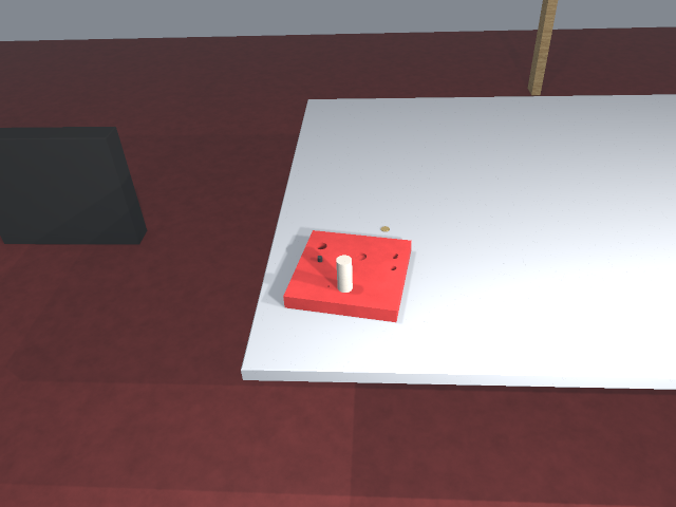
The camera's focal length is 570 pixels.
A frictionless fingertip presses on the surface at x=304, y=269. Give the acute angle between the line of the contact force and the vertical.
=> 0 degrees
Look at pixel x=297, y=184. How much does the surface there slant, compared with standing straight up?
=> 90 degrees
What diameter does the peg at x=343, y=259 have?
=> 2.8cm
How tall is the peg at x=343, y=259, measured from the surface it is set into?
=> 6.6cm
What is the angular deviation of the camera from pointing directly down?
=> 52 degrees
